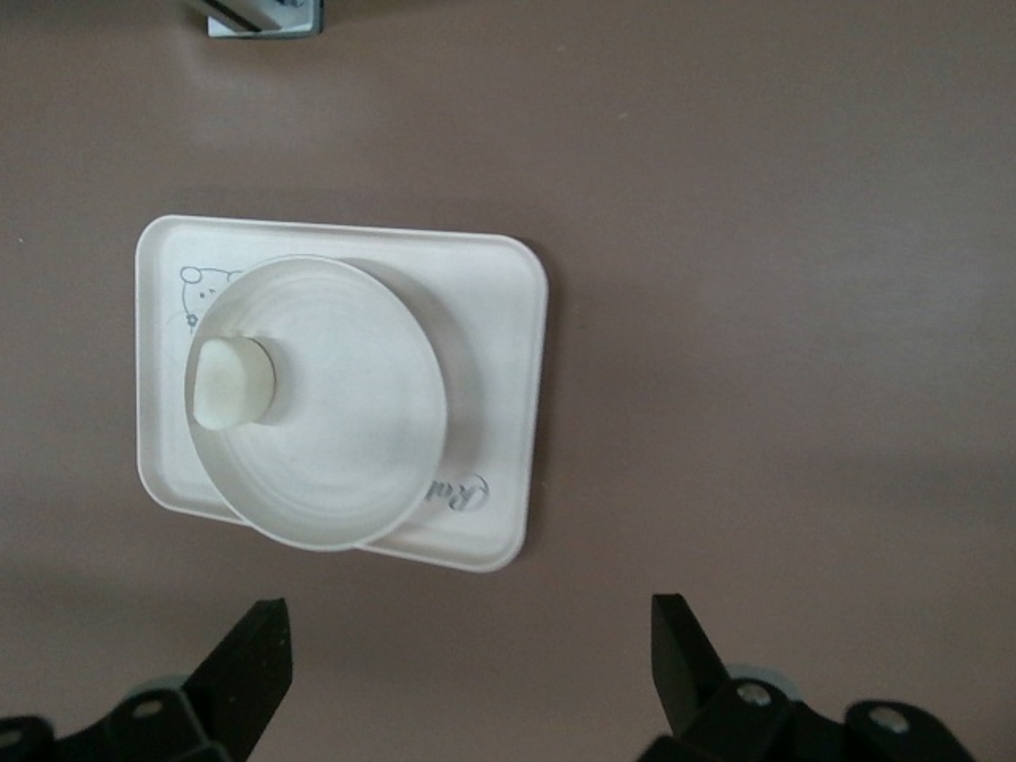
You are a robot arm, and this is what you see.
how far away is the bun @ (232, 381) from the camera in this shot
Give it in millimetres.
~427 mm.

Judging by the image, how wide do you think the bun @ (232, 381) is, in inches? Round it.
~2 in.

